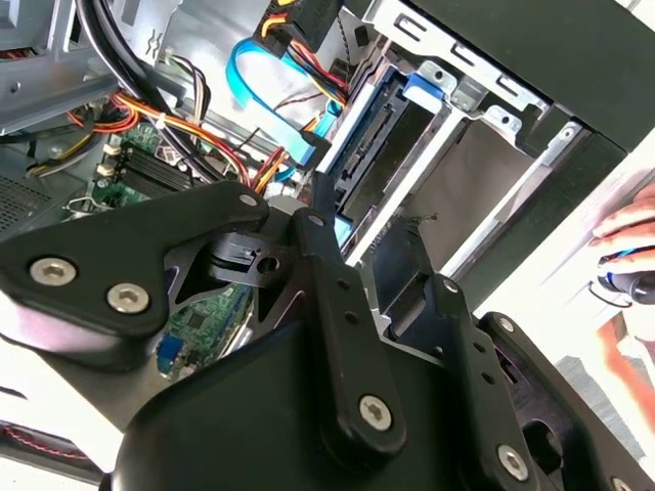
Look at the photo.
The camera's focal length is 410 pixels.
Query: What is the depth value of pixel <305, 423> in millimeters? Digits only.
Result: 63
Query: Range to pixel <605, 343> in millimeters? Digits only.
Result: 446
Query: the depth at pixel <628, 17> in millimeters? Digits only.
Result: 141
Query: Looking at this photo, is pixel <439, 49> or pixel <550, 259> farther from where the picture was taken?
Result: pixel <550, 259>
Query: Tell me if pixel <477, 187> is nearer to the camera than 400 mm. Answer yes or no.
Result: Yes
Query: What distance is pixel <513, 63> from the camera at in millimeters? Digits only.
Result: 149
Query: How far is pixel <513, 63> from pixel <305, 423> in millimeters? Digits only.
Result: 148
